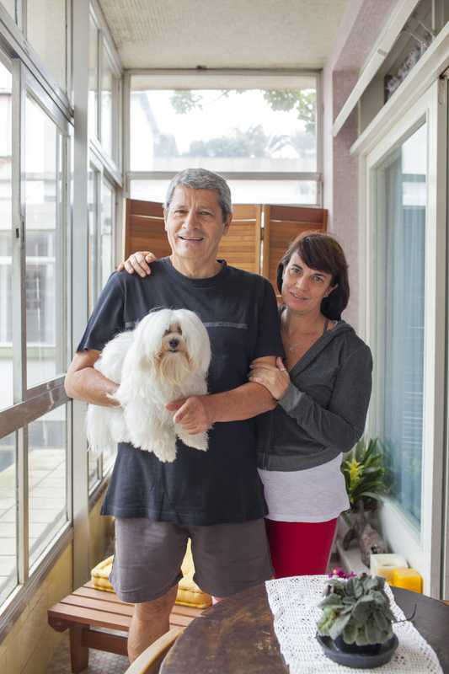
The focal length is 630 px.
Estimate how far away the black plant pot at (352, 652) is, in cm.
108.2
